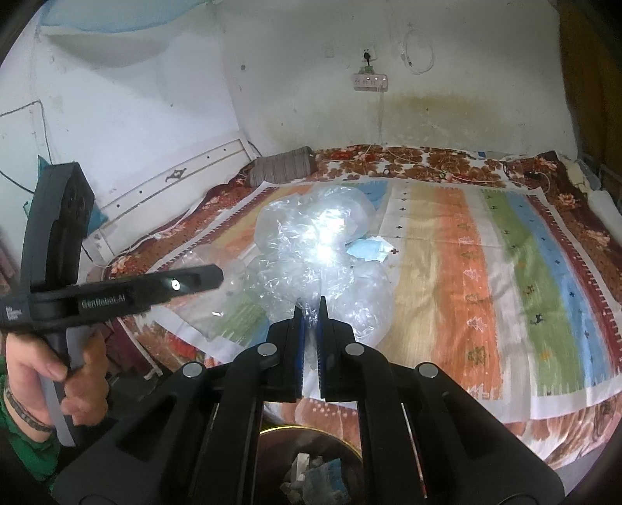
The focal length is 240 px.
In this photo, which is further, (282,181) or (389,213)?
(282,181)

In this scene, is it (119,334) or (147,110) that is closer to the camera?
(119,334)

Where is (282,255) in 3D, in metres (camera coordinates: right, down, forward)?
(-0.015, 0.006, 0.138)

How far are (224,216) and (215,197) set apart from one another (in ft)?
0.891

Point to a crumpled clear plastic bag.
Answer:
(319, 249)

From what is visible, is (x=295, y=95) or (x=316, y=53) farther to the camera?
(x=295, y=95)

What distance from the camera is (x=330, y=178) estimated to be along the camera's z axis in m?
1.097

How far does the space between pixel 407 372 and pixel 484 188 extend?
98.5cm

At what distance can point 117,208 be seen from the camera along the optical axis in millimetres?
872

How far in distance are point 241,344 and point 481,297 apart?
474 millimetres

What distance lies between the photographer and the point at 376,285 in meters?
0.138

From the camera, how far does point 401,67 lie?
86.3 centimetres

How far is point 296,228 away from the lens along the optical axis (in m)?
0.141

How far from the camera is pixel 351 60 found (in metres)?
0.952

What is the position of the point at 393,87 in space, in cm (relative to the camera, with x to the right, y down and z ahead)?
(42.6, -79.4, 95.1)

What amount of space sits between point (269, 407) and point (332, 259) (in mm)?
334

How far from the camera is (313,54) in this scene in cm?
100.8

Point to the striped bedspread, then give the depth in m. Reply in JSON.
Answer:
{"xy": [505, 311], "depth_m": 0.323}

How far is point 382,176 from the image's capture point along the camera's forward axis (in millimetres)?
980
